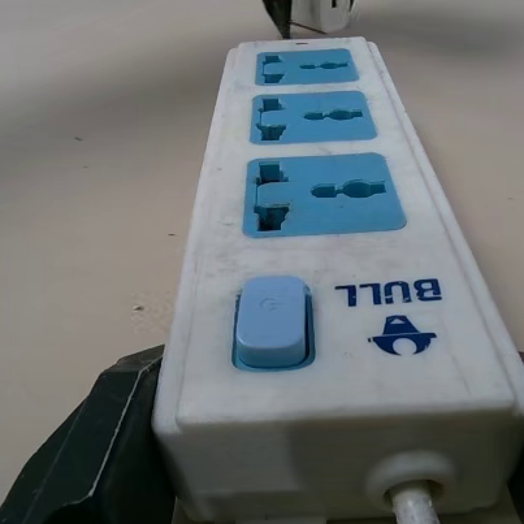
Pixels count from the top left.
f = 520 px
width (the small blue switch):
0.01 meters
